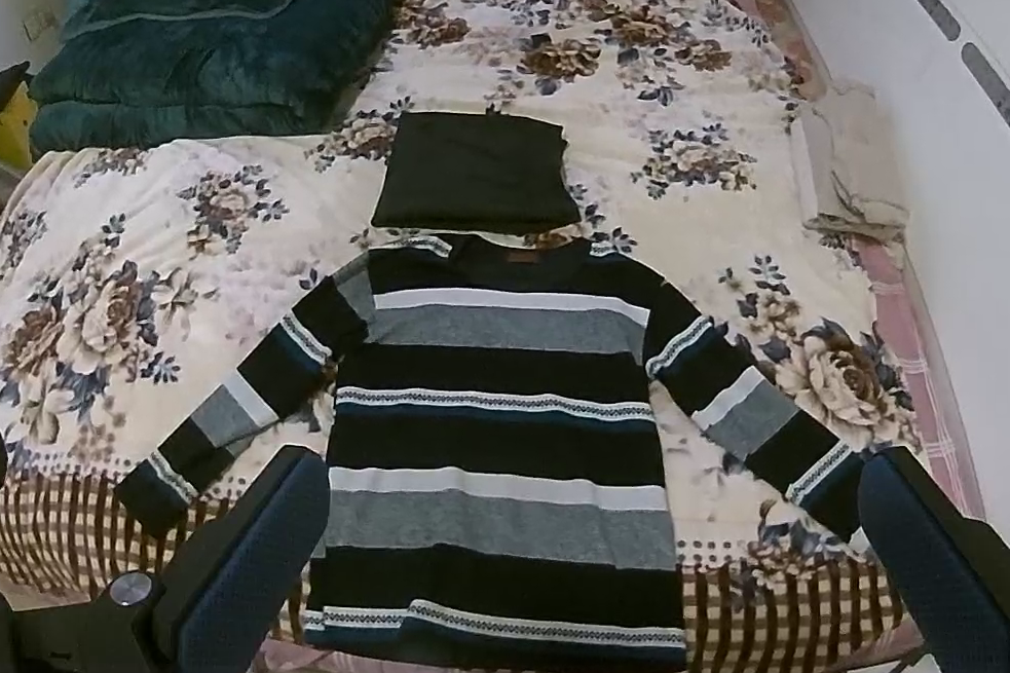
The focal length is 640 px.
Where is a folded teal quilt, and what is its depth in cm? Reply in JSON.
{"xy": [219, 23], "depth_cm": 105.6}
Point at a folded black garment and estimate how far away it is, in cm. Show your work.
Position in the image: (480, 180)
Endpoints: (387, 167), (564, 177)
Span in pixels = sqrt((564 - 387)^2 + (177 - 167)^2) = 177 px
True span: about 30.1 cm
Distance from the camera = focal length * true span / span in pixels = 640 * 30.1 / 177 = 108.8 cm
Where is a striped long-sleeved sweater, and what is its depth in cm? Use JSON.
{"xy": [495, 433], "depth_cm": 78.3}
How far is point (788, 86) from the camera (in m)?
1.309
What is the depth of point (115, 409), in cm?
71.8
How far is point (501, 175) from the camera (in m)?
1.033
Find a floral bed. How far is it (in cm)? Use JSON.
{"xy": [85, 291], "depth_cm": 82.6}
